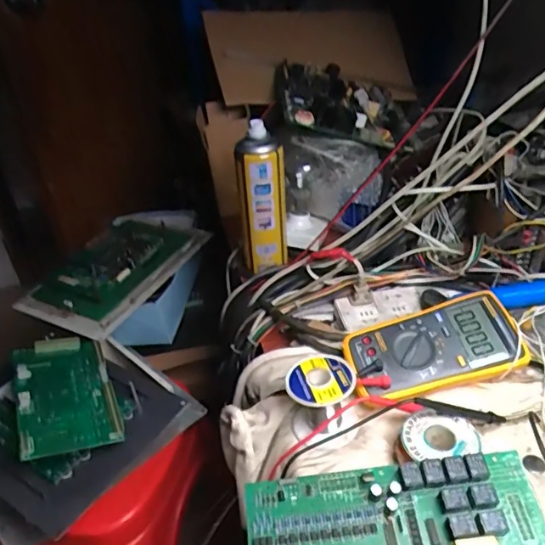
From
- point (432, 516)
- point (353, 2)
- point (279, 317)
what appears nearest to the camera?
point (432, 516)

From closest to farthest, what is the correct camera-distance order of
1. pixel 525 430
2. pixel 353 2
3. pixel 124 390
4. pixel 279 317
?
pixel 525 430
pixel 279 317
pixel 124 390
pixel 353 2

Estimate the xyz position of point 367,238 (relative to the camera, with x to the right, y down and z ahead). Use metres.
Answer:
(0.138, -0.049, 0.747)

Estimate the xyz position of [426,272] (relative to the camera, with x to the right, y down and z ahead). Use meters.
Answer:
(0.199, 0.000, 0.664)

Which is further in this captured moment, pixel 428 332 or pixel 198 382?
pixel 198 382

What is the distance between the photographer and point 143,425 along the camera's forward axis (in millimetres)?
705

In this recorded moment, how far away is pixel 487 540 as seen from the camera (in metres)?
0.372

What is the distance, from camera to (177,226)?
38.95 inches

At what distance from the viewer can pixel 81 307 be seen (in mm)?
852

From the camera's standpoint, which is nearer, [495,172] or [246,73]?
[495,172]

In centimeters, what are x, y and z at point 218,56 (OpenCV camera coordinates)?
(-9.0, -36.2, 86.1)

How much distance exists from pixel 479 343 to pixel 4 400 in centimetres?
62.1

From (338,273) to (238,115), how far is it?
361mm

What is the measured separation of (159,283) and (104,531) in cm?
38.1

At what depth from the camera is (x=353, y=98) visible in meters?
0.849

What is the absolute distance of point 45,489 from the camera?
637mm

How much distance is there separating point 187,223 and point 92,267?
0.220 m

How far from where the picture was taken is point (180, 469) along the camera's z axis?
0.757 meters

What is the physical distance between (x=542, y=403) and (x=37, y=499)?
1.903ft

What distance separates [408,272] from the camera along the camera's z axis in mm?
660

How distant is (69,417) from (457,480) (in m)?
0.468

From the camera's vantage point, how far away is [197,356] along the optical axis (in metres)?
0.958

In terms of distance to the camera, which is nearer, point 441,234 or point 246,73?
point 441,234
